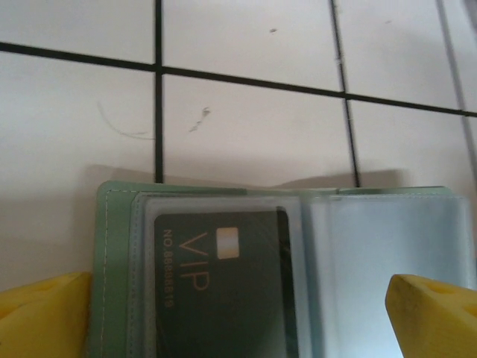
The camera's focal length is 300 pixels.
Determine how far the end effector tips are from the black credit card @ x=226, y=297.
0.6 cm
